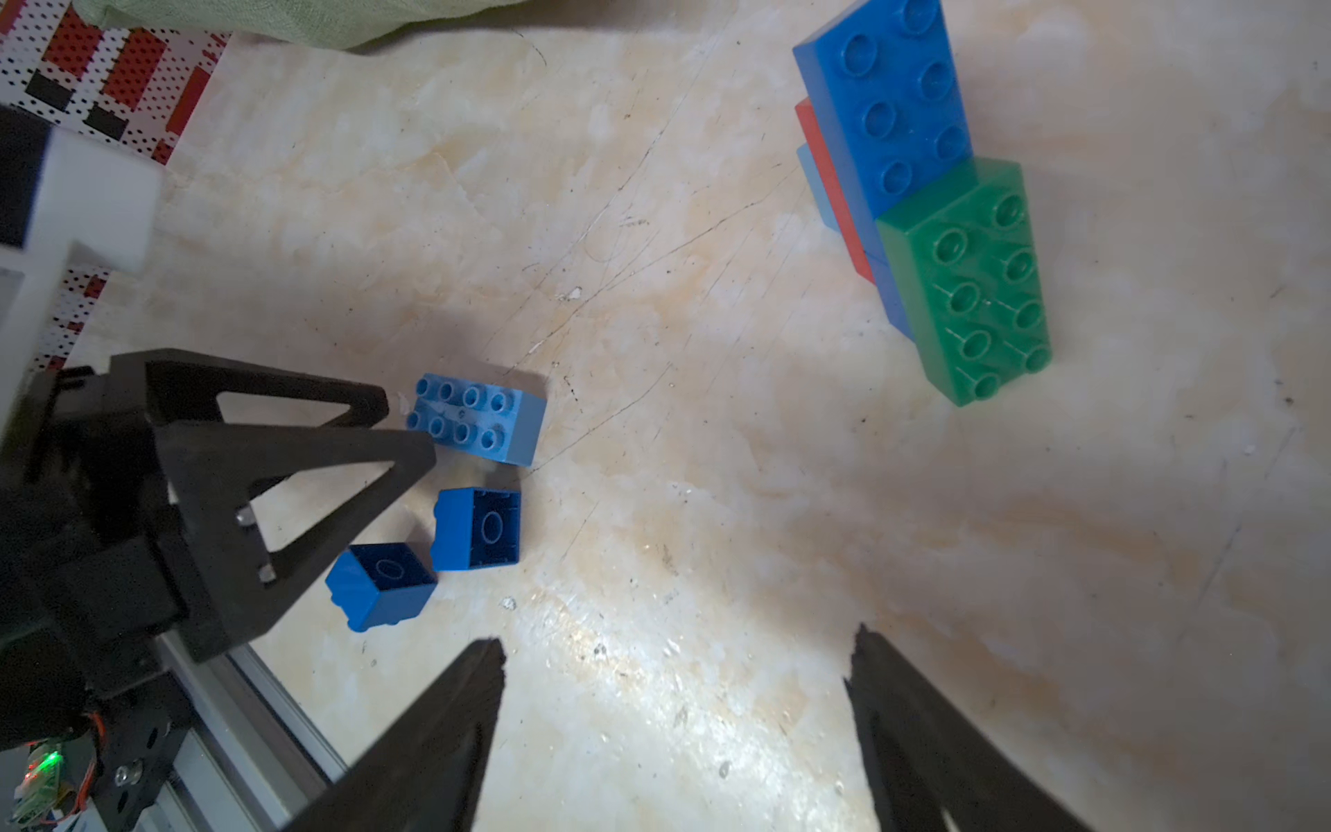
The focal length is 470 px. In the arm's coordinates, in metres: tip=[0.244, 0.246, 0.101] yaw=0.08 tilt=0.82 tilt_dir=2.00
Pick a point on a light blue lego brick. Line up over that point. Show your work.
Light blue lego brick: at (482, 420)
Where the gripper would land: (757, 621)
Error right in the picture: about -0.122 m
Error up in the picture: about 0.079 m
Picture right, in the arm's axes = (cos(yaw), sin(yaw)) = (cos(0.08), sin(0.08)) = (0.997, 0.080)
Picture up, in the arm's axes = (-sin(yaw), cos(yaw)) = (-0.080, 0.997)
Move = error right * picture right + error up * picture up = -0.122 * (0.997, 0.080) + 0.079 * (-0.080, 0.997) = (-0.128, 0.069) m
Target = tip + move = (0.244, 0.246) + (-0.128, 0.069) = (0.116, 0.315) m
Length of the move = sqrt((-0.128)^2 + 0.069^2) = 0.145 m
Lined up before the move (within 0.02 m)? 0.145 >= 0.02, so no
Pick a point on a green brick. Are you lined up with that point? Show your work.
Green brick: at (959, 244)
Where the gripper would land: (757, 621)
Error right in the picture: about 0.072 m
Error up in the picture: about 0.100 m
Picture right, in the arm's axes = (cos(yaw), sin(yaw)) = (cos(0.08), sin(0.08)) = (0.997, 0.080)
Picture up, in the arm's axes = (-sin(yaw), cos(yaw)) = (-0.080, 0.997)
Move = error right * picture right + error up * picture up = 0.072 * (0.997, 0.080) + 0.100 * (-0.080, 0.997) = (0.064, 0.105) m
Target = tip + move = (0.244, 0.246) + (0.064, 0.105) = (0.308, 0.351) m
Length of the move = sqrt(0.064^2 + 0.105^2) = 0.123 m
Lined up (within 0.02 m)? 0.123 >= 0.02, so no
